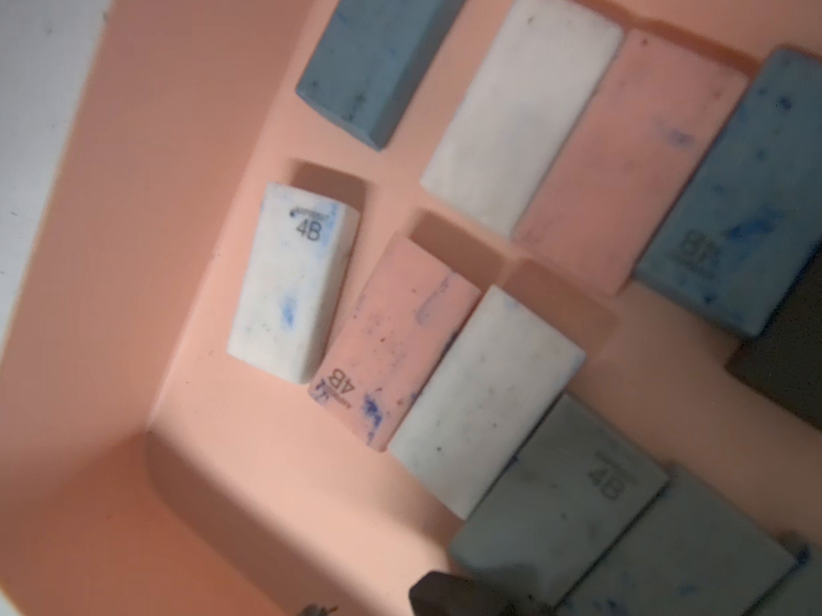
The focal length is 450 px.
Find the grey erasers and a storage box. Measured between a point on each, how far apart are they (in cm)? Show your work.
Grey erasers: pixel (559, 502), depth ≈ 9.6 cm
Storage box: pixel (77, 518), depth ≈ 12.5 cm
Difference in the image plane ≈ 12.5 cm
Depth difference = 12.5 - 9.6 = 2.9 cm
Straight-line distance = √(difference in the image plane² + depth difference²) = √(12.5² + 2.9²) = 12.8 cm
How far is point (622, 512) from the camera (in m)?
0.092
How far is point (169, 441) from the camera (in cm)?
14.2
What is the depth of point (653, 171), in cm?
9.0
